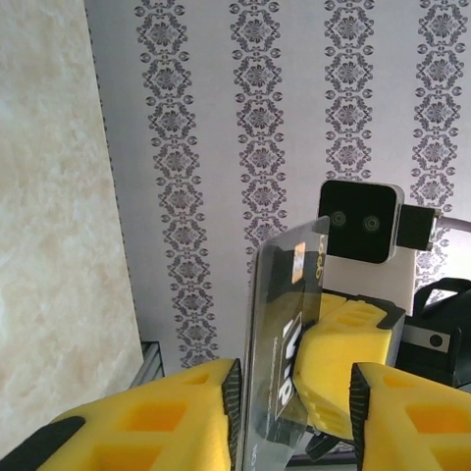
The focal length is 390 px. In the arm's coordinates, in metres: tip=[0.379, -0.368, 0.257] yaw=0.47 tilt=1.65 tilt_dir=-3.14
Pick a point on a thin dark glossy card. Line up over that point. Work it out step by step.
Thin dark glossy card: at (278, 343)
Where the gripper would land: (258, 382)
Offset right in the image: about -0.012 m (as if seen from straight overhead; perspective puts the point's pixel right of the landing spot)
Offset up in the image: about 0.006 m
Image right, in the arm's axes = (cos(yaw), sin(yaw)) = (cos(0.47), sin(0.47)) = (0.892, 0.453)
Image up, in the arm's axes = (-sin(yaw), cos(yaw)) = (-0.453, 0.892)
Move = offset right * image right + offset up * image up = -0.012 * (0.892, 0.453) + 0.006 * (-0.453, 0.892) = (-0.013, 0.000) m
Goal = tip + move = (0.379, -0.368) + (-0.013, 0.000) = (0.366, -0.368) m
Distance to move = sqrt((-0.013)^2 + 0.000^2) = 0.013 m
Lined up before the move (within 0.02 m)? 0.013 < 0.02, so yes
